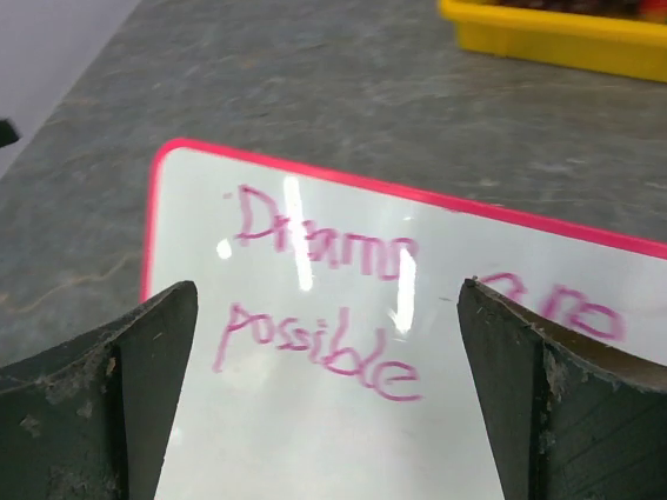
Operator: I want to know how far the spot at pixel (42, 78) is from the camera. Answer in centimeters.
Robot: 66.0 cm
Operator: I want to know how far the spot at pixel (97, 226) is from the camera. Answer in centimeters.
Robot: 51.6 cm
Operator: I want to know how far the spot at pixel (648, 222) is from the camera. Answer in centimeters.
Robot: 34.8 cm
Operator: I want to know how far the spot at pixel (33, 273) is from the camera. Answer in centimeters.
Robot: 51.5 cm
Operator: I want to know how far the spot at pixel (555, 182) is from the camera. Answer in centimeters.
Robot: 38.1 cm
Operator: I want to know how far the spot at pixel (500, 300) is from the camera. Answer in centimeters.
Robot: 12.5 cm
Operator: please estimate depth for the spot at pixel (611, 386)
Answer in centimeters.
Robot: 7.2 cm
